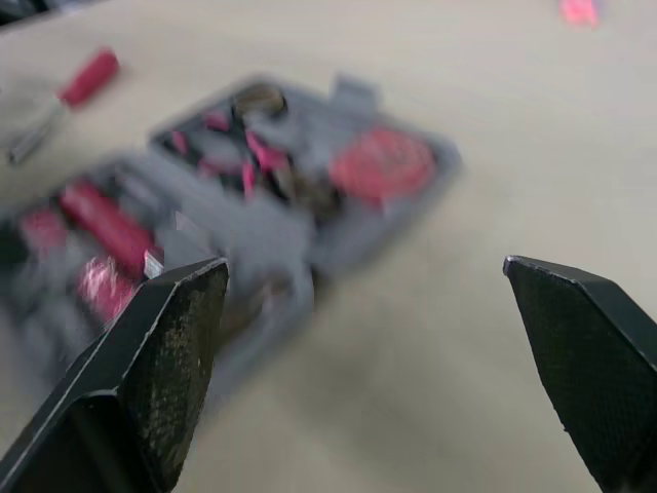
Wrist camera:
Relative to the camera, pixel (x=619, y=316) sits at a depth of 6 centimeters.
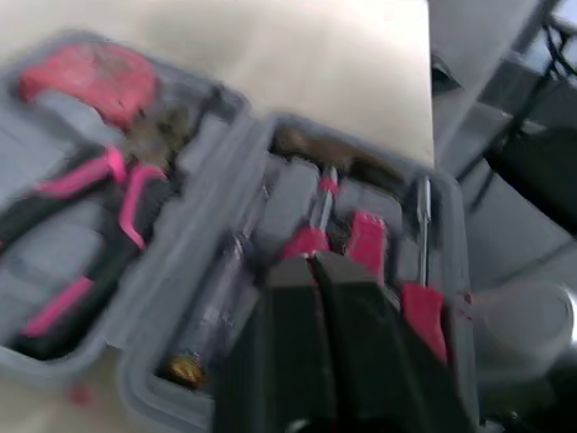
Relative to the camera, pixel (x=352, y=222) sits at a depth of 23 centimeters.
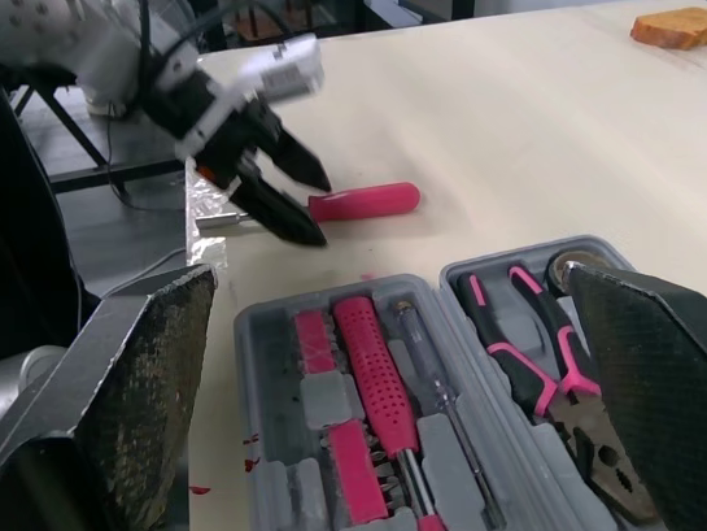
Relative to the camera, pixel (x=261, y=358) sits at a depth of 29 centimeters.
